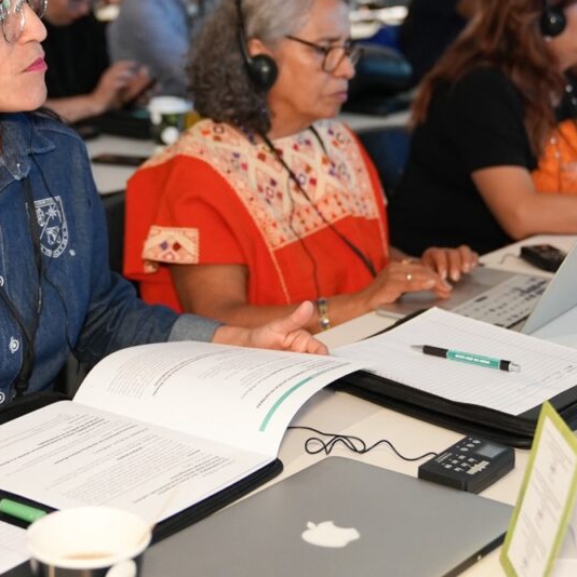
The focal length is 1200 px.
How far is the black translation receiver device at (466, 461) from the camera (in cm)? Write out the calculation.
Edge pixels: (417, 475), (514, 449)
True span ≈ 10.7 cm
Span in the image = √((514 − 417)² + (475 − 449)²) = 100 px
Depth = focal length × true span ÷ span in the image = 1200 × 10.7 ÷ 100 = 128.4 cm
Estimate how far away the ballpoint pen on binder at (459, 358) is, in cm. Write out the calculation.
Edge pixels: (413, 347), (519, 368)
True span ≈ 14.3 cm
Span in the image = √((519 − 413)² + (368 − 347)²) = 108 px
Depth = focal length × true span ÷ span in the image = 1200 × 14.3 ÷ 108 = 158.9 cm
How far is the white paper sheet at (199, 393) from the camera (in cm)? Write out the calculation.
Edge pixels: (74, 400), (359, 368)
True span ≈ 33.5 cm
Span in the image = √((359 − 74)² + (400 − 368)²) = 287 px
Depth = focal length × true span ÷ span in the image = 1200 × 33.5 ÷ 287 = 140.1 cm
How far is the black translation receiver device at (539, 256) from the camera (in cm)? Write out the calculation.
Edge pixels: (521, 247), (561, 264)
True span ≈ 8.0 cm
Span in the image = √((561 − 521)² + (264 − 247)²) = 43 px
Depth = focal length × true span ÷ span in the image = 1200 × 8.0 ÷ 43 = 223.3 cm
